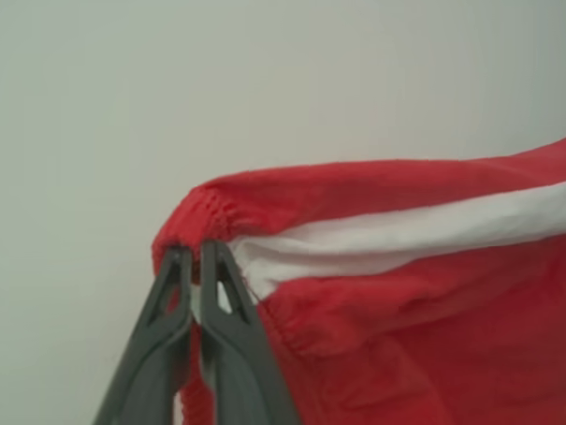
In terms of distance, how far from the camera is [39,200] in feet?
0.78

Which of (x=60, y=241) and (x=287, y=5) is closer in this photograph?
(x=60, y=241)

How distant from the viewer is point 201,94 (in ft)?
0.91

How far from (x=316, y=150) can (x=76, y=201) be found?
5.91 inches

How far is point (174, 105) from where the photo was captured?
0.27m

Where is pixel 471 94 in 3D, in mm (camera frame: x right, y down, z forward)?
(147, -94, 397)

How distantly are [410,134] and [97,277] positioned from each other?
245 millimetres

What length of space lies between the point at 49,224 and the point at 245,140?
124mm

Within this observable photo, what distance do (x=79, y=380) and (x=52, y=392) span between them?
0.57 inches

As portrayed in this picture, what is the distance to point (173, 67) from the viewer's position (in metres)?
0.27

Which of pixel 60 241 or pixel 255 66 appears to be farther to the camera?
pixel 255 66

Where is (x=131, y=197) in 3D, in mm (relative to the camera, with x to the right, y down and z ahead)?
(-85, -9, 247)

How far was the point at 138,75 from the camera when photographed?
0.27 metres

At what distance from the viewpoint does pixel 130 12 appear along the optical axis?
26.4cm

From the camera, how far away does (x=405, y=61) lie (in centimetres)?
36.3

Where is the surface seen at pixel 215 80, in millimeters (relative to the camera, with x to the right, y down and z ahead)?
(-42, -82, 281)

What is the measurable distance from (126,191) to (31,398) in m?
0.12

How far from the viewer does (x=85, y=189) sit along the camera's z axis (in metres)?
0.24

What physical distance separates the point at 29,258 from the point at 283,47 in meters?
0.20

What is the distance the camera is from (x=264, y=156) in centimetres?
27.7

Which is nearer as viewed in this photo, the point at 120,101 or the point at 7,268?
the point at 7,268
